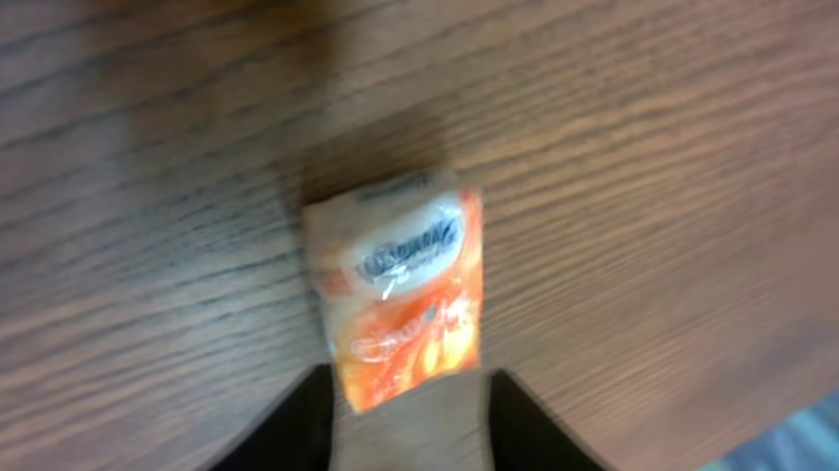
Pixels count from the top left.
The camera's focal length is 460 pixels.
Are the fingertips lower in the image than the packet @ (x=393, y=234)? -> Yes
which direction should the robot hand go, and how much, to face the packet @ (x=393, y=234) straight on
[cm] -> Left: 0.5 cm / up: 1.7 cm
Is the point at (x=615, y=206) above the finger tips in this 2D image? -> Yes
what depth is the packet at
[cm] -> 12.4 cm
